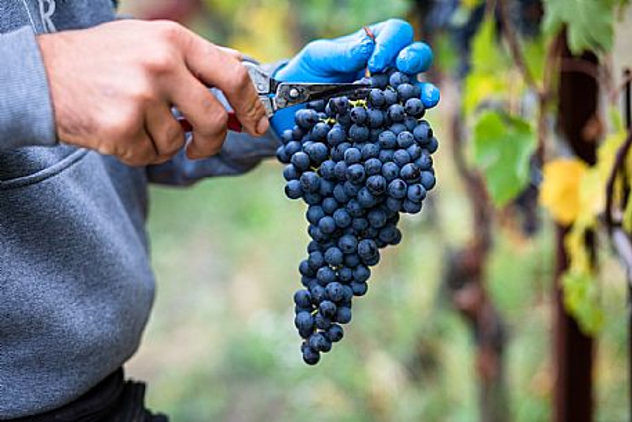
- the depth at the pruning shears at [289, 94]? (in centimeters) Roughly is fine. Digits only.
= 90
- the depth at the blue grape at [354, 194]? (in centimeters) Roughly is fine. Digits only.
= 88
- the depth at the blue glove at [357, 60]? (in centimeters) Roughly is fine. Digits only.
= 94
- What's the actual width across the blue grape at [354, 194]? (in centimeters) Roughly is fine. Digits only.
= 10
